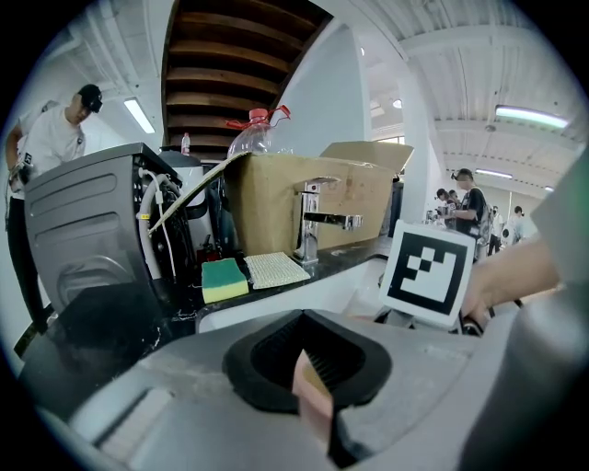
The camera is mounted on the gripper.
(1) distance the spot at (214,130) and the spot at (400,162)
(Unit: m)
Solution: Approximately 1.937 meters.
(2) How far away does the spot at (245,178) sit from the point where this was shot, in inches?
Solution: Approximately 11.0 inches.
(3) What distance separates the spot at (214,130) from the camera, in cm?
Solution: Approximately 129.2 centimeters.
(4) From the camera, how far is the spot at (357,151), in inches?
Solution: Approximately 25.8 inches.
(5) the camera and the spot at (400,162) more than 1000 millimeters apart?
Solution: No.
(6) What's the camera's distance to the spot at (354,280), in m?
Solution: Approximately 0.329 meters.
